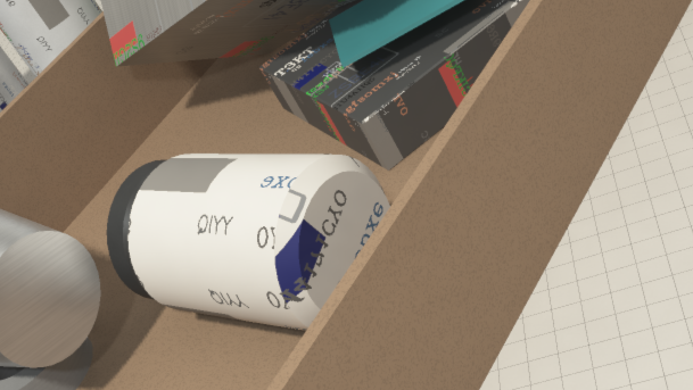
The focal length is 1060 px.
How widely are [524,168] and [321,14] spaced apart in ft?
0.74

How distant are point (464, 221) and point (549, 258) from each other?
0.06 meters

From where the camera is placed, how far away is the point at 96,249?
0.55m

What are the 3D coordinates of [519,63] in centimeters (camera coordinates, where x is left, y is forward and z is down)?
(-6.0, 37.2, -4.6)

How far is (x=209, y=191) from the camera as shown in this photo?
1.310 feet

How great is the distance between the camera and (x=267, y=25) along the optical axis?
0.56 meters

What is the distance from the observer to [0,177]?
546mm

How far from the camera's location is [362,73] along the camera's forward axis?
495 mm

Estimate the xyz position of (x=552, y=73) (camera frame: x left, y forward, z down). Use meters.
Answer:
(-0.075, 0.389, -0.044)

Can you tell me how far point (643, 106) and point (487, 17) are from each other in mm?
85

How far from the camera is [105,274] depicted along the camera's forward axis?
1.711 feet

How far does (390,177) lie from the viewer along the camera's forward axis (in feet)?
1.55

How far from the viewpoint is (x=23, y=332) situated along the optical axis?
41.0 cm
